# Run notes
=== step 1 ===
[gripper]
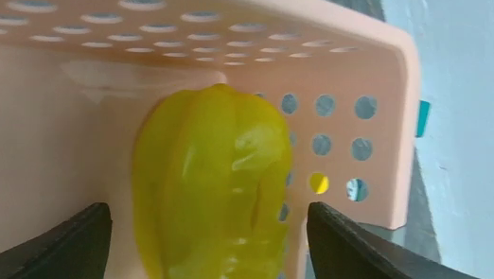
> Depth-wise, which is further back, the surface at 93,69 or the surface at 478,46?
surface at 478,46
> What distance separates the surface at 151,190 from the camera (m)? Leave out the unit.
0.129
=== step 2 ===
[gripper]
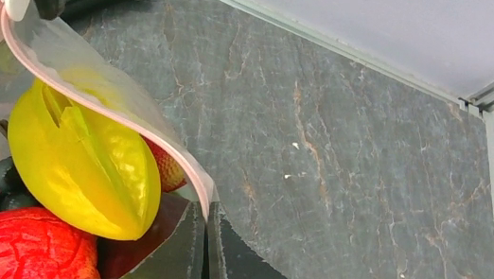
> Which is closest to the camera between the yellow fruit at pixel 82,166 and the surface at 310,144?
yellow fruit at pixel 82,166
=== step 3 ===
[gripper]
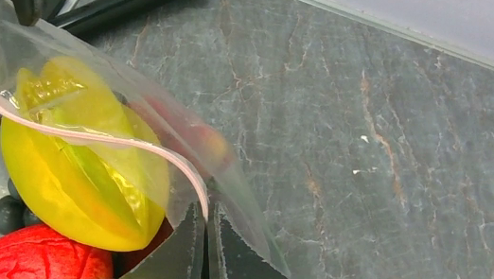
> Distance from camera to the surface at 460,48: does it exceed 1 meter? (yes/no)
No
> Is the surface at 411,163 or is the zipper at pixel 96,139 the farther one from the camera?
surface at 411,163
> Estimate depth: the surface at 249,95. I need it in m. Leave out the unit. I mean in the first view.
0.135
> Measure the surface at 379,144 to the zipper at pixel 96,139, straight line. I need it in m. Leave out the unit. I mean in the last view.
0.403
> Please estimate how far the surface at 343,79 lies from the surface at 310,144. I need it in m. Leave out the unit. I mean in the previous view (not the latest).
0.135
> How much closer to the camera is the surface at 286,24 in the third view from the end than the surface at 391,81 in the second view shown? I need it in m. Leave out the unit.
0.559
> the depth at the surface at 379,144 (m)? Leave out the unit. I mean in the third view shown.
0.495
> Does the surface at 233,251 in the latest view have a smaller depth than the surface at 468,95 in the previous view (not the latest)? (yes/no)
Yes
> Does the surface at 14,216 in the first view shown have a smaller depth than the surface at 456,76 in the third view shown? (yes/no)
Yes
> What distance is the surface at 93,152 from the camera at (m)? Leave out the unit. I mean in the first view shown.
0.142
